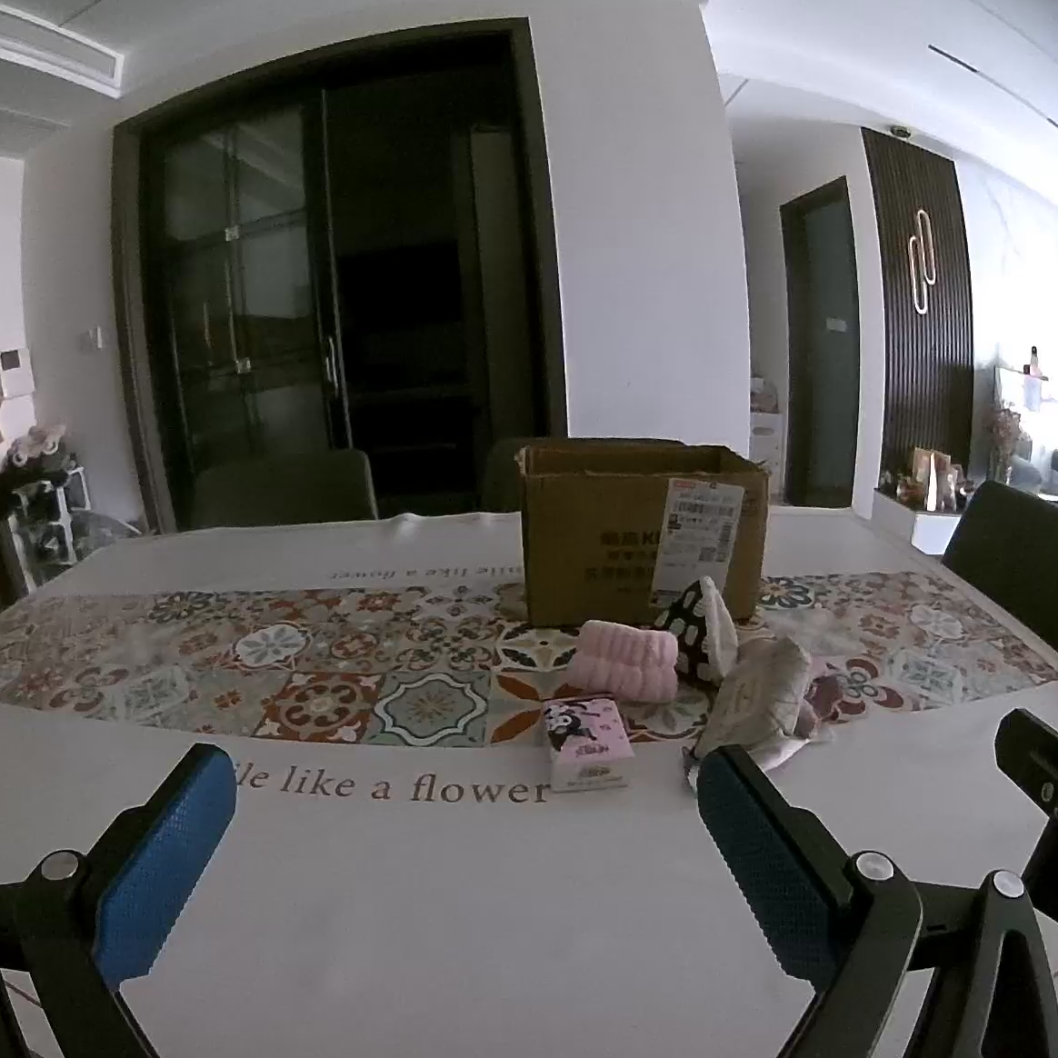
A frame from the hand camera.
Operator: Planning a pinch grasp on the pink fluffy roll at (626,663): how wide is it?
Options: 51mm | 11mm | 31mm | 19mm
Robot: 51mm
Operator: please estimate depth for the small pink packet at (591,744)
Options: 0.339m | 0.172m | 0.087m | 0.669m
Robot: 0.339m
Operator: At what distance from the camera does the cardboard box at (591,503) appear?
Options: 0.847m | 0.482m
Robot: 0.482m
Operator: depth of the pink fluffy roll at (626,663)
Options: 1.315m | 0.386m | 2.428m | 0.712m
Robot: 0.386m
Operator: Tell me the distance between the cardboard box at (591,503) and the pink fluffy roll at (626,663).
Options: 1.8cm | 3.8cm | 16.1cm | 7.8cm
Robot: 16.1cm
